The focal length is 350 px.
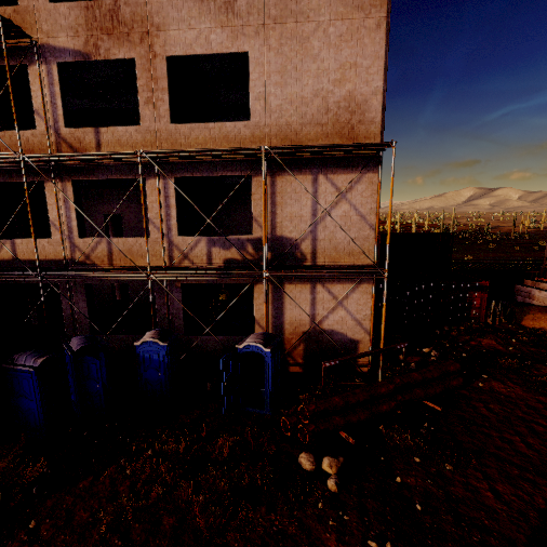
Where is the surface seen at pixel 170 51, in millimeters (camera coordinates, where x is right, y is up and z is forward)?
(-3613, 7657, 12488)

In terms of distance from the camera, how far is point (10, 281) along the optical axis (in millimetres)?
13847

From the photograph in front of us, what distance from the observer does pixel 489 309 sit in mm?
20311

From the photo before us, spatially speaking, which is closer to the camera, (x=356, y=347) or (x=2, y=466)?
(x=2, y=466)

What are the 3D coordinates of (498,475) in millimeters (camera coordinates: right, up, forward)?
(5383, -4843, 8166)

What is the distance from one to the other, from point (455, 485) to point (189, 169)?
1253 cm

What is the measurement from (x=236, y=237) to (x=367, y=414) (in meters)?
7.66

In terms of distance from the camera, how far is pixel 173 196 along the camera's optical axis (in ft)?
43.2

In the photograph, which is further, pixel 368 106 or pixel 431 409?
pixel 368 106

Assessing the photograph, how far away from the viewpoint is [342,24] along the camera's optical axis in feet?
40.1

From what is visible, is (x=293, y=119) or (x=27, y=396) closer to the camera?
(x=27, y=396)

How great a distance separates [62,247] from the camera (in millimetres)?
13310

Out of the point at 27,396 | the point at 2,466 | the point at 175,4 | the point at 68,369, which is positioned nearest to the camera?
the point at 2,466

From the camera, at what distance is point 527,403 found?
11524 mm

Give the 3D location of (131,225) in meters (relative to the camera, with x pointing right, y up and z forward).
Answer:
(-8.86, 2.93, 21.40)

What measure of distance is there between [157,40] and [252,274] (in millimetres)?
8743

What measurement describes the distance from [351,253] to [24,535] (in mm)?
12047

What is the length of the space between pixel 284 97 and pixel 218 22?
328cm

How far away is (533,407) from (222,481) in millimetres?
10320

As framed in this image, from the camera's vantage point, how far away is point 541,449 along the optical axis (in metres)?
9.16

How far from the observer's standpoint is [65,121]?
1302cm

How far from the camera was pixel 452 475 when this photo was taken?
8.16 metres

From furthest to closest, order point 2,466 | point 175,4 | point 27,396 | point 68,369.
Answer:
point 175,4 > point 68,369 > point 27,396 > point 2,466
